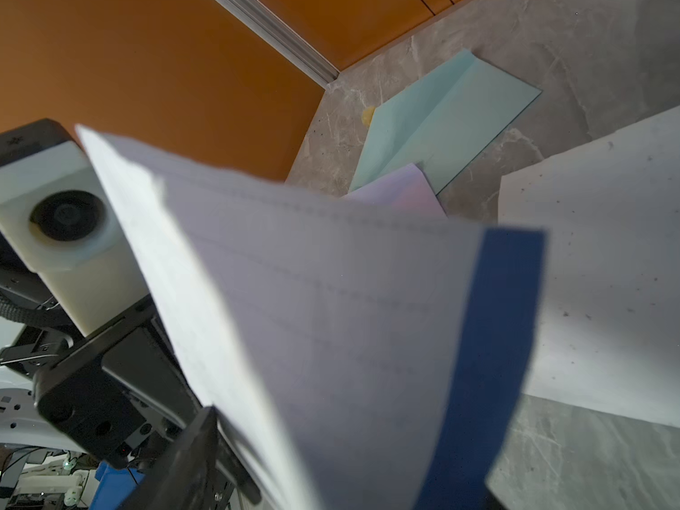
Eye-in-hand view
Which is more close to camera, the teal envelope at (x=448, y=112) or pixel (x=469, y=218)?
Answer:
In the depth comparison of the teal envelope at (x=448, y=112) and pixel (x=469, y=218), the closer one is pixel (x=469, y=218).
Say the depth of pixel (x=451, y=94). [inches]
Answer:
From the lens, pixel (x=451, y=94) is about 15.0 inches away.
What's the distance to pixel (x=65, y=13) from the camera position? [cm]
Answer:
The distance from the camera to pixel (x=65, y=13) is 53.2 centimetres.
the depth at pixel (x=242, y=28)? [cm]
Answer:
From where the picture was taken, pixel (x=242, y=28) is about 68.7 centimetres away.
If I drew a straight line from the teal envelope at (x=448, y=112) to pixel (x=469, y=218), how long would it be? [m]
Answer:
Measured in 3D, the distance from the teal envelope at (x=448, y=112) to pixel (x=469, y=218) is 0.148 metres.
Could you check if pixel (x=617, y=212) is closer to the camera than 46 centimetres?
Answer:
Yes.
